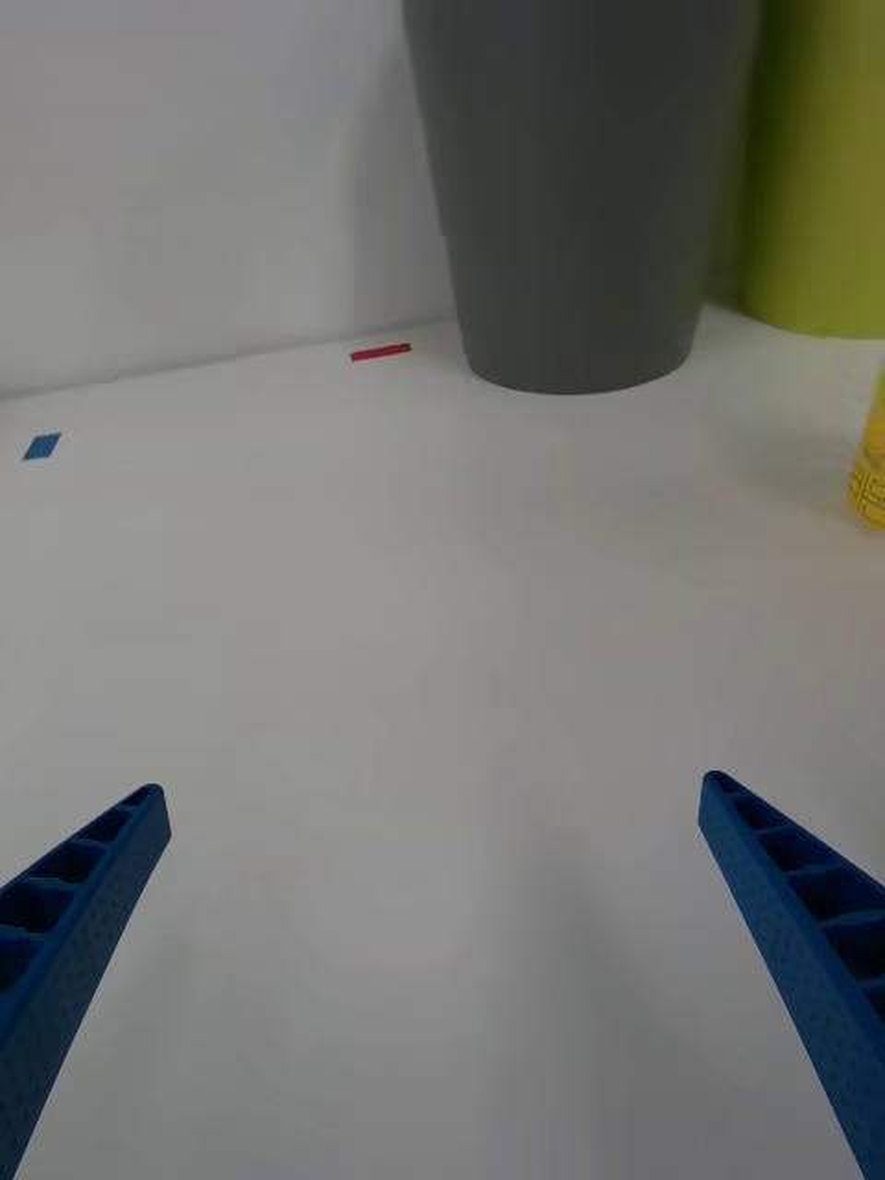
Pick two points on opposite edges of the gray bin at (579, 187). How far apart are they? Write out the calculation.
Actual span ≈ 15.8 cm
Edges: (437, 196), (718, 196)
Apparent span = 718 − 437 = 281 px
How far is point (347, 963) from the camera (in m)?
0.188
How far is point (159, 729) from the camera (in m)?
0.267
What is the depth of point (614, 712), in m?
0.247
